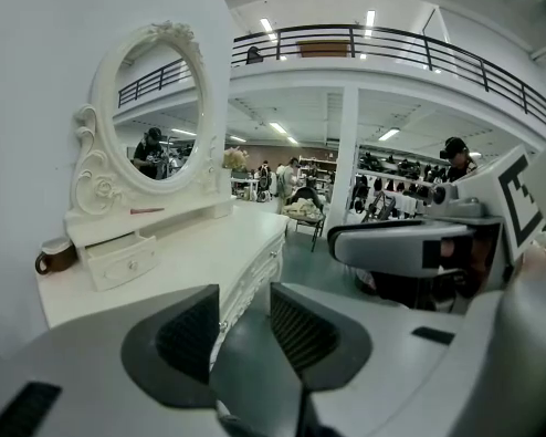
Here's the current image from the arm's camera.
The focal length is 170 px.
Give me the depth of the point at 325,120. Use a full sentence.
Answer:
The z-distance from the camera to the point at 325,120 is 3.60 metres.
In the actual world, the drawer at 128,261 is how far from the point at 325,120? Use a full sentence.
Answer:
As the crow flies, the drawer at 128,261 to the point at 325,120 is 4.42 metres.
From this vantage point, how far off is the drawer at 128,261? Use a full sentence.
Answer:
The picture puts the drawer at 128,261 at a depth of 0.28 metres.
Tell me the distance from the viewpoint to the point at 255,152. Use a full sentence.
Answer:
In this image, the depth of the point at 255,152 is roughly 4.59 metres.
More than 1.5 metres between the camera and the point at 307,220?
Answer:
Yes.
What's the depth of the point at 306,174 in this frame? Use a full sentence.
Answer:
As far as I can tell, the point at 306,174 is 4.24 metres from the camera.
